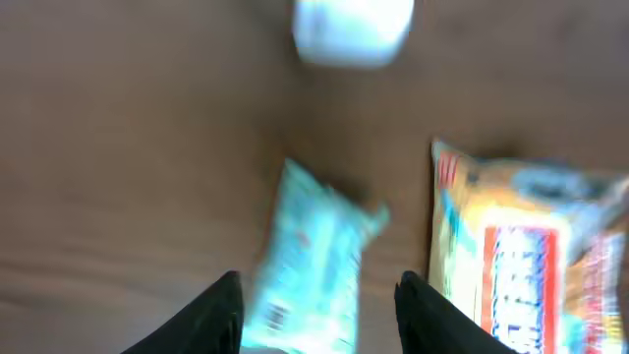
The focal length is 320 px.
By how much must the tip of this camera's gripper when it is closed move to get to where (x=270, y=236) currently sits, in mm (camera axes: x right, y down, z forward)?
(-32, 9, 135)

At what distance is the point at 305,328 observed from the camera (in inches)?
7.31

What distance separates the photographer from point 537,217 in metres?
0.197

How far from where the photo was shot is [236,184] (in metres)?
0.233

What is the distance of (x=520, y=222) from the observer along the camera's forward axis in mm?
198

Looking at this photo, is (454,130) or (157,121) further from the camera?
(454,130)

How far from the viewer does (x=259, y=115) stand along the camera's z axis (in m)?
0.245

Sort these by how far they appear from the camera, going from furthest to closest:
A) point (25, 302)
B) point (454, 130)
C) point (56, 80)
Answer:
point (454, 130) → point (56, 80) → point (25, 302)

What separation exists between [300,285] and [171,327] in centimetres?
12.8

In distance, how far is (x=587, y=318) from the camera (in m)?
0.182

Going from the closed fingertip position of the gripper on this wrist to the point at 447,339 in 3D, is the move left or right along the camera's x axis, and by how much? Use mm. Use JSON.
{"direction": "right", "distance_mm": 26}

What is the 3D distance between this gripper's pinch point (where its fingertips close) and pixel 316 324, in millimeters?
104

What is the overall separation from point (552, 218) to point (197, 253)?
0.757 feet

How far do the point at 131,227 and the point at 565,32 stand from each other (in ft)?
1.442

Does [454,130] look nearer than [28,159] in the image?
No

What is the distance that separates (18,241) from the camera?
0.654 ft

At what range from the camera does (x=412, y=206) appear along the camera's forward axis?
257 millimetres

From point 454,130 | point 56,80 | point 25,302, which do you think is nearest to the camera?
point 25,302

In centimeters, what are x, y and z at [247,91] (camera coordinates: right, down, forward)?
(-5.4, -6.6, 24.7)

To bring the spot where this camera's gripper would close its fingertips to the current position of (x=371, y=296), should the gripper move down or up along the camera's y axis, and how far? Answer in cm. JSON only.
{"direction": "down", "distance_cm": 5.5}

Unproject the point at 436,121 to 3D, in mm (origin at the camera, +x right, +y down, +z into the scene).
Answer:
(104, -49, 276)

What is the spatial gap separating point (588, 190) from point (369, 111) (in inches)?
6.19

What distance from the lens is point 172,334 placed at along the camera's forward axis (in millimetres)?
63

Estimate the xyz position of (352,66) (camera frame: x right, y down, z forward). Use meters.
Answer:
(0.030, -0.094, 0.268)

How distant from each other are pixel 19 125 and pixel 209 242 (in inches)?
5.85

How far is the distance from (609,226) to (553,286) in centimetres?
5.4

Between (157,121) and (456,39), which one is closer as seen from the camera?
(157,121)
